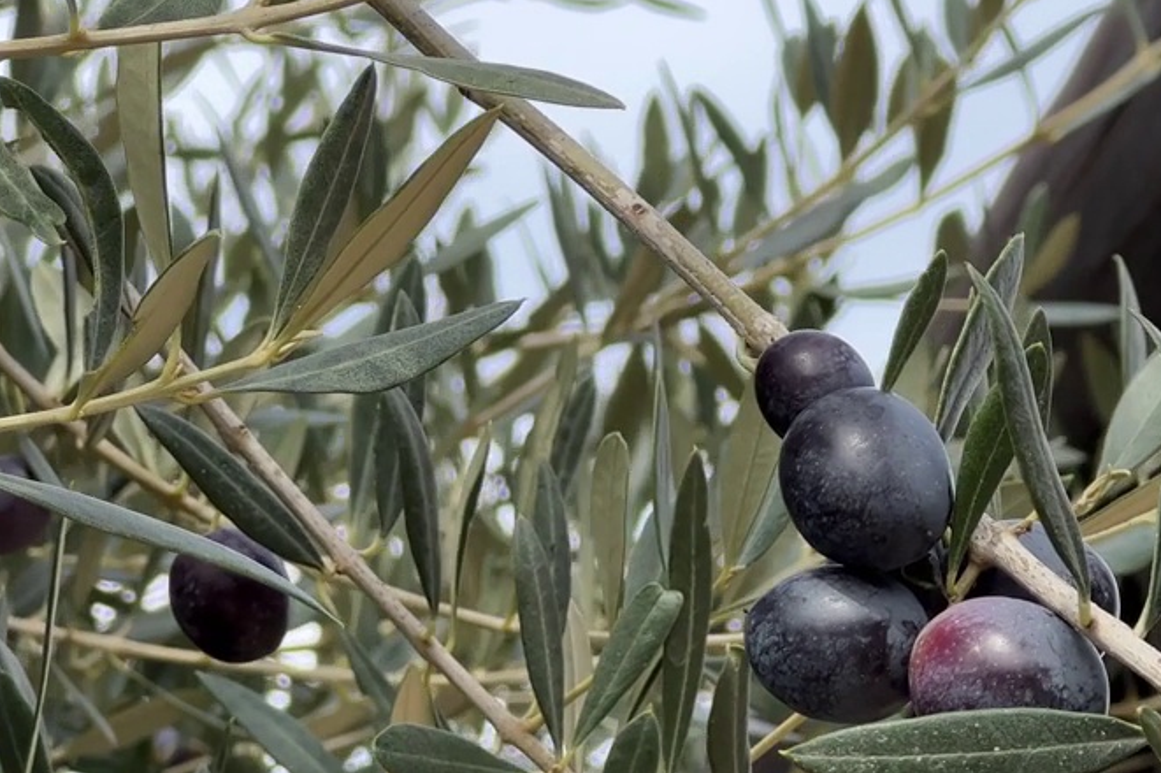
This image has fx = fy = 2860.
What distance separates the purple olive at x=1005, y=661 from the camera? In this image, the depth of the purple olive at x=1005, y=661 is roughly 34.8 centimetres.
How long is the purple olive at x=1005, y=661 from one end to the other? The longest side of the purple olive at x=1005, y=661 is approximately 2.4 centimetres.
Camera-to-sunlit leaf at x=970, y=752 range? The sunlit leaf at x=970, y=752 is at a depth of 32.6 centimetres.
